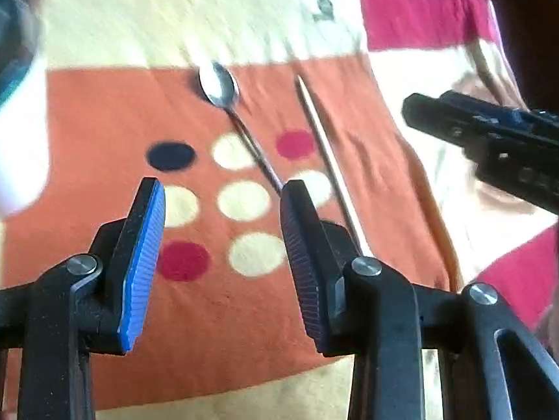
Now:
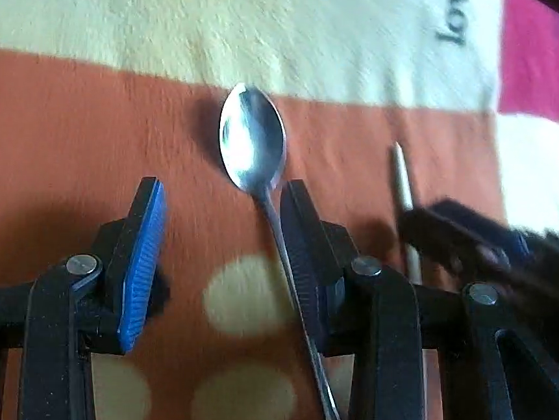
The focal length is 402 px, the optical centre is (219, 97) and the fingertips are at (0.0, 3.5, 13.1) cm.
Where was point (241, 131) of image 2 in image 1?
[213, 82]
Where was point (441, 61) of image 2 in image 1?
[320, 31]
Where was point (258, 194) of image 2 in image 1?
[228, 107]
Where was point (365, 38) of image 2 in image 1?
[270, 28]
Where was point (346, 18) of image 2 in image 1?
[257, 20]
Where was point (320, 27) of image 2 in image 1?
[243, 28]
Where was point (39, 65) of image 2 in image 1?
[109, 72]
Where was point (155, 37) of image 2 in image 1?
[162, 49]
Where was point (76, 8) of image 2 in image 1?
[120, 42]
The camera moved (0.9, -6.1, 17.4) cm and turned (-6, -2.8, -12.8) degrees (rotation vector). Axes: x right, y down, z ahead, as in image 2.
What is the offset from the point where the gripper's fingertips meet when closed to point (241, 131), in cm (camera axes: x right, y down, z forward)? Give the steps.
Match in image 1: (213, 82)
Lens distortion: small
Corrected for the turn = (213, 82) rotated by (6, 2.8, 12.8) degrees = (241, 41)
Parallax in y = 41 - 131 = -90 px
Pixels from centre = 41 - 97 = -56 px
Depth = (focal length × move down - pixels from centre × move ahead) / parallax = (402 × (-6.1) - (-56) × 17.4) / (-90) = (-2452.2 - (-974.4)) / (-90) = -1477.8 / (-90) = 16.4 cm
Right of the camera = (x - centre x) × depth / focal length = (241 - 219) × 16.4 / 402 = 0.9 cm
Down from the camera = (y - centre y) × depth / focal length = (131 - 97) × 16.4 / 402 = 1.4 cm
Offset = (right, down, depth) - fingertips = (0.9, 1.4, 16.4) - (0.0, 3.5, 13.1) = (0.9, -2.1, 3.3) cm
Would the fingertips close on that exact spot? no
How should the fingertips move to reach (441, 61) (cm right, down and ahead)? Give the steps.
Match in image 1: (320, 31)
Lens distortion: too large to triangulate
Depth ≈ 20.9 cm
Right of the camera ≈ 13.0 cm
Down from the camera ≈ -2.1 cm
Offset = (right, down, depth) - fingertips = (13.0, -2.1, 20.9) - (0.0, 3.5, 13.1) = (13.0, -5.6, 7.8) cm
Would the fingertips close on that exact spot? no
